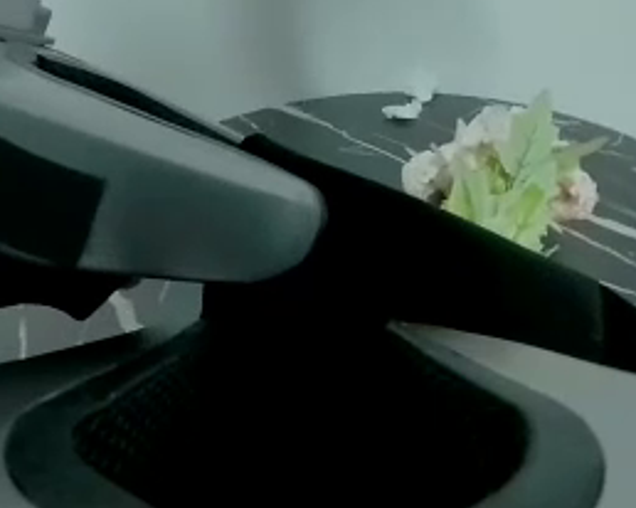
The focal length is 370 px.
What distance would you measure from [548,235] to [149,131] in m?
0.327

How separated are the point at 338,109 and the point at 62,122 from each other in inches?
18.15

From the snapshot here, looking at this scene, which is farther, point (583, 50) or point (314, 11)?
point (583, 50)

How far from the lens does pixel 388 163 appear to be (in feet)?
1.242

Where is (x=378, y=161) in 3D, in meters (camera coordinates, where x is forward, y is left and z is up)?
(0.383, -0.065, 0.095)

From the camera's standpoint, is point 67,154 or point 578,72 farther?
point 578,72

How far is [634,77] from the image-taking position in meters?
0.513

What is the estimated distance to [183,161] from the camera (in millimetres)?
61

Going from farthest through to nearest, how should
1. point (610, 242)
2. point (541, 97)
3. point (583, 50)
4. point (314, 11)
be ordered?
point (583, 50) > point (314, 11) > point (610, 242) > point (541, 97)

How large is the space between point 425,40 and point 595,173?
0.937ft

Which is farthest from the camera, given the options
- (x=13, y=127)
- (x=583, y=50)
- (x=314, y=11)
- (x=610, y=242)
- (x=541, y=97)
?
(x=583, y=50)

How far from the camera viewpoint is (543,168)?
242 millimetres

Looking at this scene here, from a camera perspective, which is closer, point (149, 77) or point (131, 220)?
point (131, 220)

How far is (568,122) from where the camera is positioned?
449 millimetres

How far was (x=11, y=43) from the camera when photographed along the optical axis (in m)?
0.073

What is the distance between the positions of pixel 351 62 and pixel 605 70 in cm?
45.8

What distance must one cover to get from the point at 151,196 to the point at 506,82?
606mm

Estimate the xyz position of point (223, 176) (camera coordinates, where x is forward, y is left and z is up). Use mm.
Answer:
(66, 17, 14)

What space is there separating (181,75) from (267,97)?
12.7 cm

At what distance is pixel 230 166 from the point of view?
0.068m

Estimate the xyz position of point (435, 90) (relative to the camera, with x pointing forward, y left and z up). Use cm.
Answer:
(49.9, -17.7, 23.4)

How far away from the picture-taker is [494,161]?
265 mm

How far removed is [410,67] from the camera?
1.583 feet
